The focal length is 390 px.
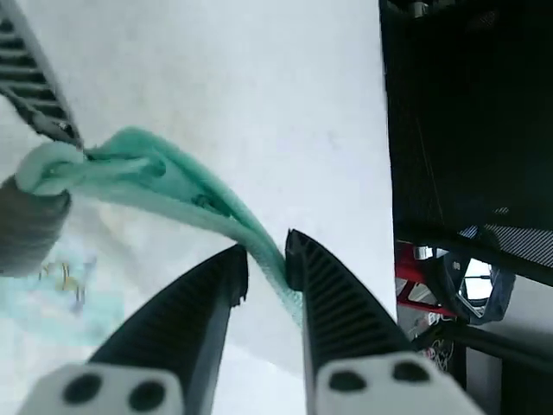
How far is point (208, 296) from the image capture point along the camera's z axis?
0.103 metres

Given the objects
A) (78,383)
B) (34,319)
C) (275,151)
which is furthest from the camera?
(275,151)

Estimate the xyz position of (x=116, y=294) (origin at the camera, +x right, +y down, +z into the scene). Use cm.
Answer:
(-11.4, 5.9, 26.5)

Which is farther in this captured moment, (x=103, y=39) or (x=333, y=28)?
(x=333, y=28)

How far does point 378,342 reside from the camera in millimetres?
83

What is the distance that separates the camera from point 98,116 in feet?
0.813

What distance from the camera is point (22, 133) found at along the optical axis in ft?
0.734

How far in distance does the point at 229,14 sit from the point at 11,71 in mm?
245

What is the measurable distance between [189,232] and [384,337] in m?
0.226

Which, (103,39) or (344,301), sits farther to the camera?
(103,39)

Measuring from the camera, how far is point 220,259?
122mm

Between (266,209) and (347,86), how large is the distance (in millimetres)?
146

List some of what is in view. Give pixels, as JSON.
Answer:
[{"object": "green zipper band", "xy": [177, 186]}]

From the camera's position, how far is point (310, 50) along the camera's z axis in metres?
0.346

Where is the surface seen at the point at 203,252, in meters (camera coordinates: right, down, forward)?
(-0.062, 0.035, 0.300)

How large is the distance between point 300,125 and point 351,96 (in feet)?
0.228

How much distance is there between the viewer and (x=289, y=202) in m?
0.345

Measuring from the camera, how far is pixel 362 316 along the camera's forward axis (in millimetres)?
92
